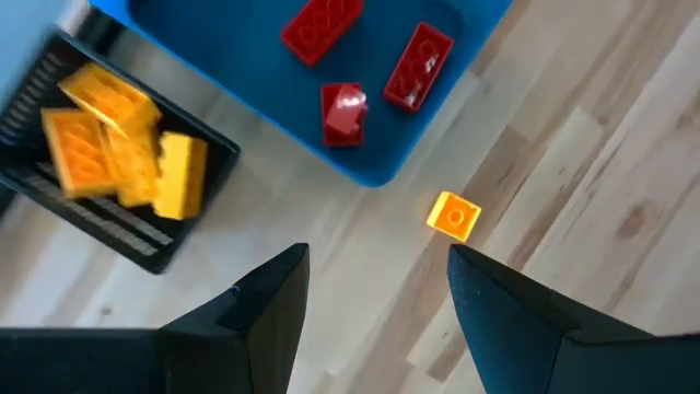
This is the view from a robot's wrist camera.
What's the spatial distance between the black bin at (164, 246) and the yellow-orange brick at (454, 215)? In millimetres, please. 241 millimetres.
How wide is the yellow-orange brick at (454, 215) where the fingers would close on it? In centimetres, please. 3.8 centimetres.
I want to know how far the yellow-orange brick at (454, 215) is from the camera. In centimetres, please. 30.4 centimetres.
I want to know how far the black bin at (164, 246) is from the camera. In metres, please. 0.283 metres.
